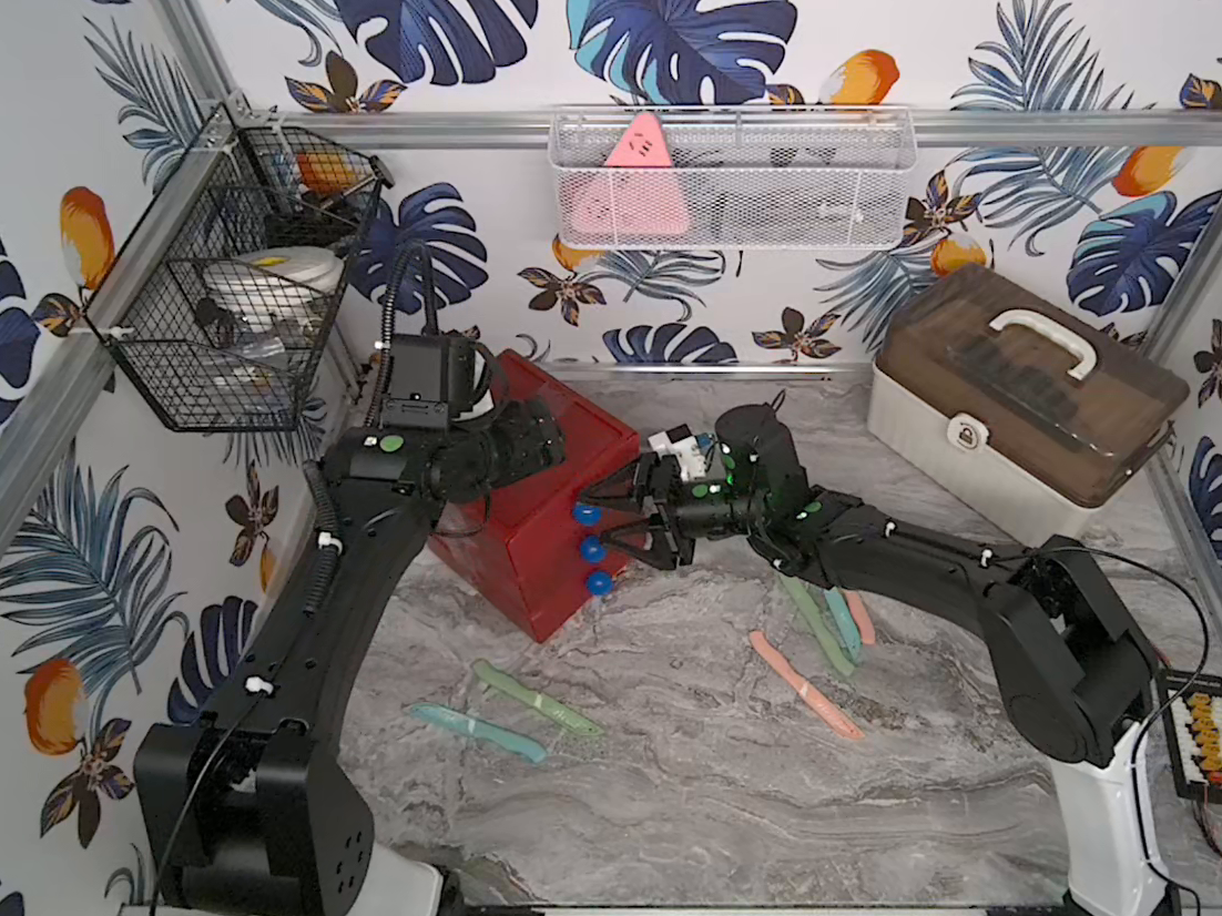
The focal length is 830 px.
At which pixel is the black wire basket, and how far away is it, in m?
(221, 312), 0.842 m
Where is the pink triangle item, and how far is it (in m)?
(637, 202), 0.894 m
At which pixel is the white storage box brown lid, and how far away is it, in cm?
(983, 369), 94.6 cm
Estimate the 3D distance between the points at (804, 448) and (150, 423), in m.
0.767
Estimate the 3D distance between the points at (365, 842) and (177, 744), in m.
0.124
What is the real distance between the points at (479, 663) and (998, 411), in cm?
66.7
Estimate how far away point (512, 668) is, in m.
0.944
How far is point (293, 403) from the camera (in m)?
0.775
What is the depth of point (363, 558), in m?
0.512
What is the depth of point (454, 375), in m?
0.642
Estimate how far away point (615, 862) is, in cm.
81.8
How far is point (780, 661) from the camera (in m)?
0.945
